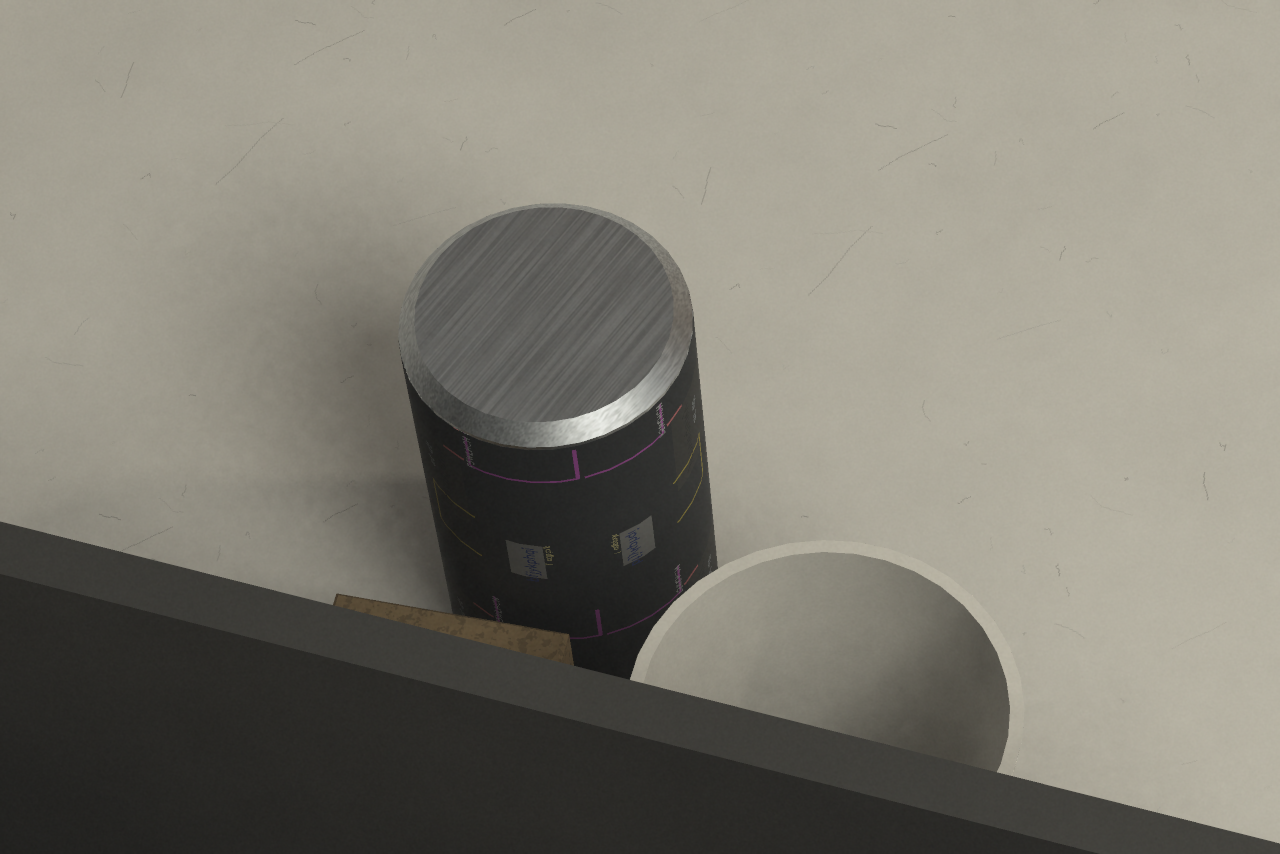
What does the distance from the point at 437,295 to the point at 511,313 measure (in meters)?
0.018

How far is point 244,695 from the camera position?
31.55 inches

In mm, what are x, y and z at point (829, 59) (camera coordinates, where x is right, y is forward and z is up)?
(51, 1122, 98)

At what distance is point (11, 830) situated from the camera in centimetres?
89.3

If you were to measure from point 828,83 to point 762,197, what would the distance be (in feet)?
0.134

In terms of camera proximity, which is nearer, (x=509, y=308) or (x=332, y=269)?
(x=509, y=308)

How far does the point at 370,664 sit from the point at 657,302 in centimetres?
18.2

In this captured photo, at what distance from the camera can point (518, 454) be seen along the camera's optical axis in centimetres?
92.3

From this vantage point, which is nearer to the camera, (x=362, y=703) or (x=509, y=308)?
(x=362, y=703)

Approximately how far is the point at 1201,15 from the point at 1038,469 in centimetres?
15.0

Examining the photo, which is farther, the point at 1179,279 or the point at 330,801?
the point at 1179,279

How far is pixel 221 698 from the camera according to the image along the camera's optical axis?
31.72 inches

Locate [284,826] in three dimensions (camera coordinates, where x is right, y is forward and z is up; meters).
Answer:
(-0.072, 0.846, -0.080)

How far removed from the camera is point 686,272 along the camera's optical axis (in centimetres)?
108.7

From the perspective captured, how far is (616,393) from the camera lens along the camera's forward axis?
922 millimetres

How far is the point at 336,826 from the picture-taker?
838 mm

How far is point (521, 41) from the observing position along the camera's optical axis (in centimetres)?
113.2
